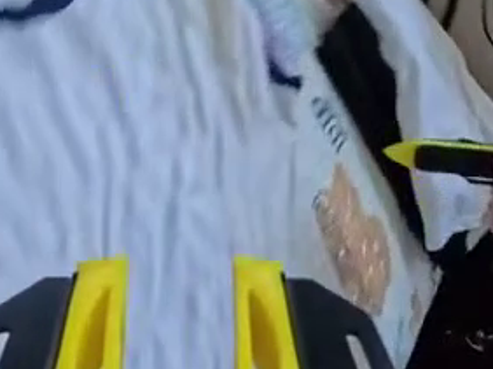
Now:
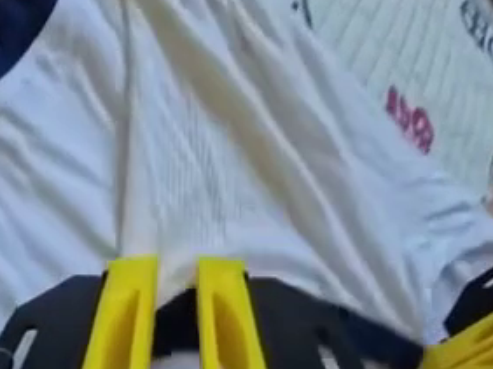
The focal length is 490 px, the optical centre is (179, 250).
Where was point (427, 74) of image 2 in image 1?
[270, 122]
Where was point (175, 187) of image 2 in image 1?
[102, 108]
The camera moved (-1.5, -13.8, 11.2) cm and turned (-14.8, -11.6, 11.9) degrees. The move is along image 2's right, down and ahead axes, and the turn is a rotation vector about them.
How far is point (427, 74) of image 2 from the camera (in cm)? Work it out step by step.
Match in image 1: (270, 122)
Lens distortion: too large to triangulate
Estimated depth ≈ 24.3 cm
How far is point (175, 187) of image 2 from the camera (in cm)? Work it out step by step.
Match in image 1: (102, 108)
Lens distortion: small
Corrected for the turn = (102, 108) rotated by (14.8, 11.6, -11.9) degrees = (154, -28)
Disparity in y = -28 − 187 = -215 px
Pixels from centre = -28 − 250 = -278 px
Depth = (focal length × move down − pixels from centre × move ahead) / disparity = (490 × (-13.8) − (-278) × 11.2) / (-215) = (-6762 − (-3113.6)) / (-215) = -3648.4 / (-215) = 17.0 cm
